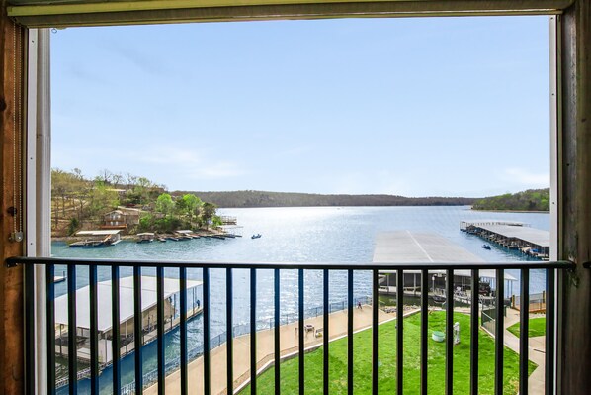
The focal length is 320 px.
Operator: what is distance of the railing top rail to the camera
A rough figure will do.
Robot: 5 feet
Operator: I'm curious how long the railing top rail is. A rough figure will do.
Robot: 9 feet
